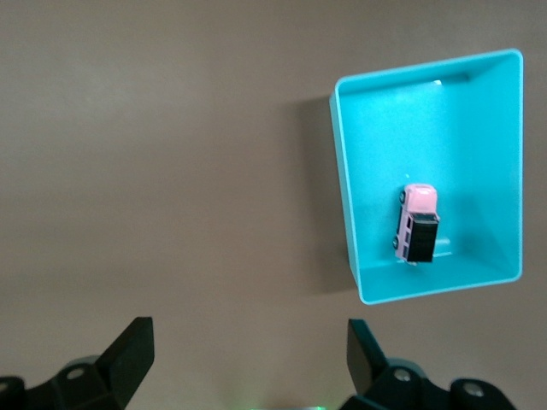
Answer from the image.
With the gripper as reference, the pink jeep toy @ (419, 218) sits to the right.
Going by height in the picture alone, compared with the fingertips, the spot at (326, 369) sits lower.
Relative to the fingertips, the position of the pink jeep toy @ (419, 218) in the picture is higher.
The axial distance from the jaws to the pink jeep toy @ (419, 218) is 358 mm.
